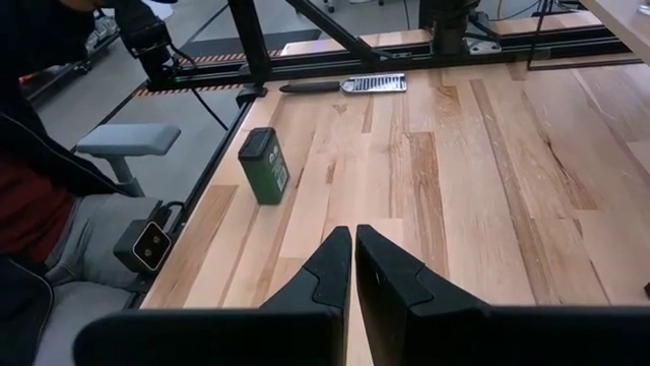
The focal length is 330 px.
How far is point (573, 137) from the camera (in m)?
0.42
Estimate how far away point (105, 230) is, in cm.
64.1
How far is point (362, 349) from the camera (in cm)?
28.4
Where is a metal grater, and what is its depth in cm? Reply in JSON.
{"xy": [389, 82], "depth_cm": 58.7}
